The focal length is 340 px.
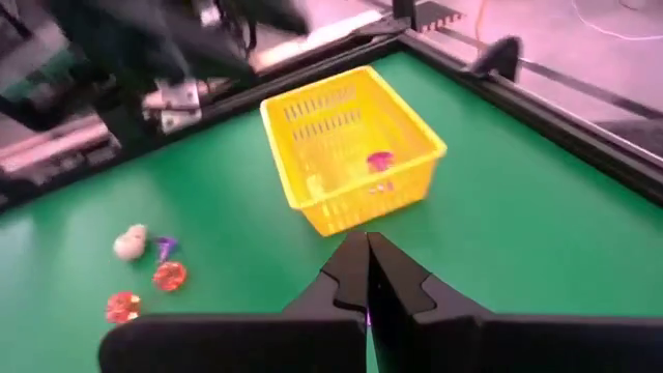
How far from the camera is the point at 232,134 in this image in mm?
410

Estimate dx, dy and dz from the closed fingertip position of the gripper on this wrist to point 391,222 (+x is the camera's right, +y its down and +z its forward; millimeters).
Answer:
(35, 9, 164)

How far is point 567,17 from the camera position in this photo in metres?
2.117

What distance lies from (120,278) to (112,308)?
0.035 meters

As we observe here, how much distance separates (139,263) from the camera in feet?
0.966

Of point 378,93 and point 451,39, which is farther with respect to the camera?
point 451,39

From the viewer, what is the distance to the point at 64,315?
273 mm

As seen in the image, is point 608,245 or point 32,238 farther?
point 32,238

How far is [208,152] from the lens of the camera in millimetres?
393

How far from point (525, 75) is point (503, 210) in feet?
6.144

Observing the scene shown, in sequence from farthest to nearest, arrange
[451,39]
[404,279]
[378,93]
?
[451,39]
[378,93]
[404,279]

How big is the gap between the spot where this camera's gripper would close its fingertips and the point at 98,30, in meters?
0.158

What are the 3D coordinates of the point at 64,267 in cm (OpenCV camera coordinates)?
(-25.3, 7.4, 31.0)

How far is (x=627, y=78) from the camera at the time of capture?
158.4 cm

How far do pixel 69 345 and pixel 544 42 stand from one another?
2447 mm

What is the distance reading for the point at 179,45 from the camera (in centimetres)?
15.5

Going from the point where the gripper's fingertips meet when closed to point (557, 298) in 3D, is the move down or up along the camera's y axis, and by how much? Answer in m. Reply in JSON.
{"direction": "down", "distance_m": 0.050}

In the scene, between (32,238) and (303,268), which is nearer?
(303,268)

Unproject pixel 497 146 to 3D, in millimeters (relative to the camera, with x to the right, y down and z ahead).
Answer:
(150, -39, 308)

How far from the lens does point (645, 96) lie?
4.825ft

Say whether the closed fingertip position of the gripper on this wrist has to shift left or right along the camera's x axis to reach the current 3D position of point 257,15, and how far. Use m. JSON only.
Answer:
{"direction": "left", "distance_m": 0.051}

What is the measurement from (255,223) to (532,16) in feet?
8.753

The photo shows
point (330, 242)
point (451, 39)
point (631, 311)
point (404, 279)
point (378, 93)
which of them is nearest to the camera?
point (404, 279)

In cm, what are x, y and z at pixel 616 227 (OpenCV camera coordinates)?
(19.6, 2.7, 23.1)

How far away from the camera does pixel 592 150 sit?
0.881 ft

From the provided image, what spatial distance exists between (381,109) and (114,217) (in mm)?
296

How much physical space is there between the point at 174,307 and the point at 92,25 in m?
0.197
